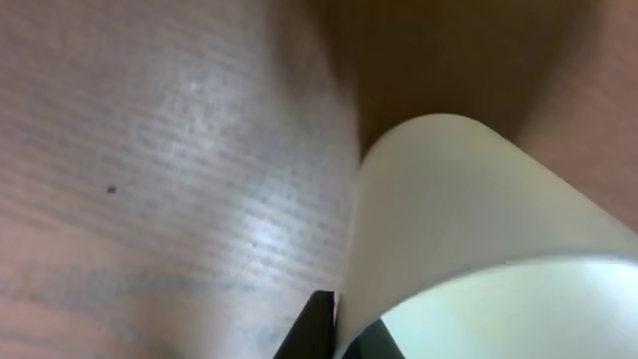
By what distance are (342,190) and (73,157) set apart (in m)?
0.104

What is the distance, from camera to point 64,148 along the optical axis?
13.6 centimetres

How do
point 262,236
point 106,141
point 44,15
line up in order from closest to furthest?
point 44,15 → point 106,141 → point 262,236

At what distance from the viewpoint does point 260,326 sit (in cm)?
18.7

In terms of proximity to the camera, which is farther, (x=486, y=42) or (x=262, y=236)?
(x=262, y=236)

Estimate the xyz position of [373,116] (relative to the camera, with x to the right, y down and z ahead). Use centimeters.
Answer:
(2.0, -2.3, 13.5)

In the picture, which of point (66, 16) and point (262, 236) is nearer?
point (66, 16)

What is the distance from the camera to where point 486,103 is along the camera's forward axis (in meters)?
0.134

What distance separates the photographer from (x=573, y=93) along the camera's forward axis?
134mm

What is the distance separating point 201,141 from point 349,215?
67 millimetres

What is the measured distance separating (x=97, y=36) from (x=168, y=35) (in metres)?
0.022

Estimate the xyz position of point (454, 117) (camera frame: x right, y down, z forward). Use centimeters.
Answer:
(5.0, -2.3, 13.2)

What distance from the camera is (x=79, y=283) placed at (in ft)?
0.551

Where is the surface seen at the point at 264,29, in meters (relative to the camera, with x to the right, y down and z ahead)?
(-0.018, -0.049, 0.119)

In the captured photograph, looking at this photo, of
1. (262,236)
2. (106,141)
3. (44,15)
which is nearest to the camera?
(44,15)

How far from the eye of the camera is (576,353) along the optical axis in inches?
3.86

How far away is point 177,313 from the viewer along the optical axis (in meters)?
0.180

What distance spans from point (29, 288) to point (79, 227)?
0.046m

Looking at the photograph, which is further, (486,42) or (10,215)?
(10,215)

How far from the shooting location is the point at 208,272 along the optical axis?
0.168m

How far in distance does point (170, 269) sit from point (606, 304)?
6.41 inches

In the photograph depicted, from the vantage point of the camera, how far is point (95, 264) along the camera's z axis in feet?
0.534

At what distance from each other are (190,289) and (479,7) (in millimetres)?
167
